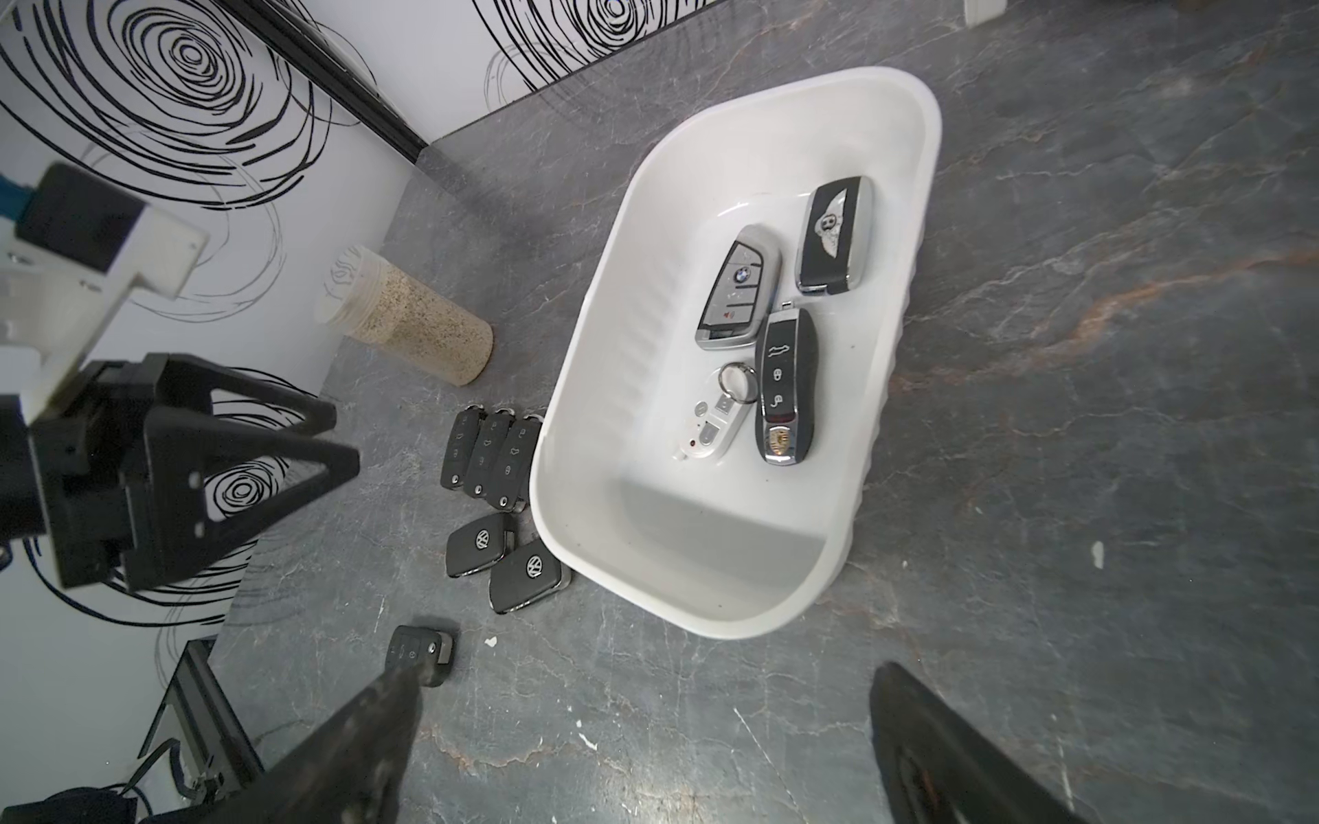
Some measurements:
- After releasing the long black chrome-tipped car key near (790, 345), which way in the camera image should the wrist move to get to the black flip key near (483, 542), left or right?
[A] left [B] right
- A
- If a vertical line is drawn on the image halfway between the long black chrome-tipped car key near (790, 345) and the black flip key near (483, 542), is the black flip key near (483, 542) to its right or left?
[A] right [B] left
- B
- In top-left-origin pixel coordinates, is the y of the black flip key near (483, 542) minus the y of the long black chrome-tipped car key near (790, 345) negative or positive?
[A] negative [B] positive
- B
